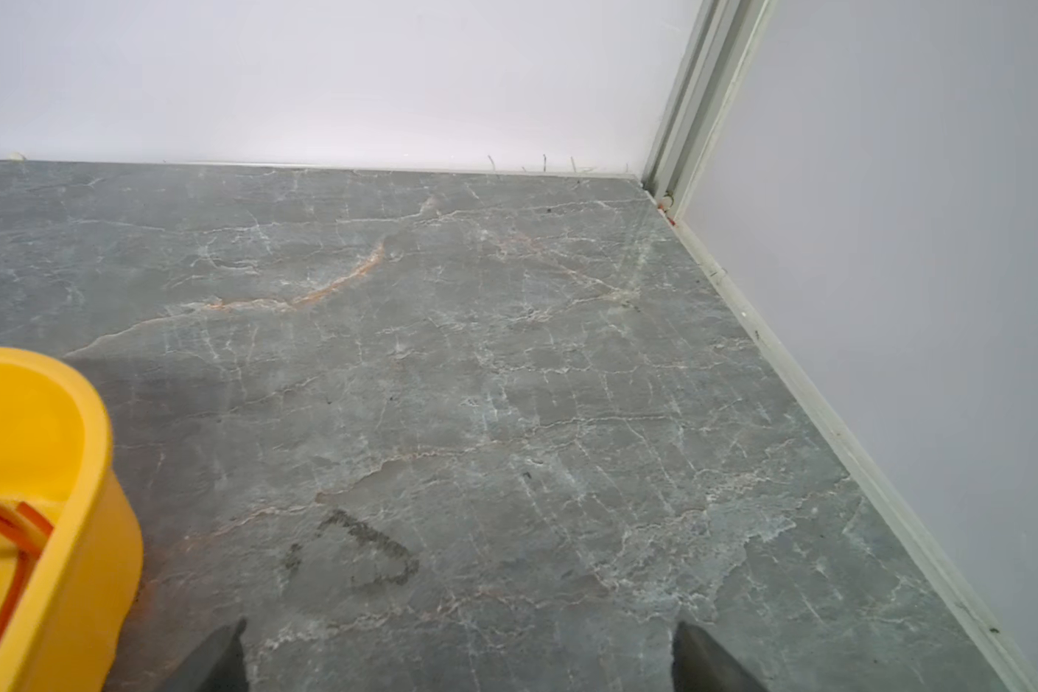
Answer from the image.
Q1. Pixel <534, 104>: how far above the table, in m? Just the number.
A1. 0.035

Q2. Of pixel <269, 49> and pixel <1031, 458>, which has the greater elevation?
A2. pixel <269, 49>

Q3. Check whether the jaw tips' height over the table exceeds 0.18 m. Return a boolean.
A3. false

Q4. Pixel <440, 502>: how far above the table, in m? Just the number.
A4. 0.000

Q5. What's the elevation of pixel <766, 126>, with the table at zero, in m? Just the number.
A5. 0.061

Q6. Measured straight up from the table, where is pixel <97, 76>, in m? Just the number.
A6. 0.040

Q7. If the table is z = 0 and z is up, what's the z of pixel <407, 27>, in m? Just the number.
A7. 0.081

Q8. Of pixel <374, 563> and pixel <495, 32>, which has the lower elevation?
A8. pixel <374, 563>

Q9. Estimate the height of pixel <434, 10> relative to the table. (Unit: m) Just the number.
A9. 0.092

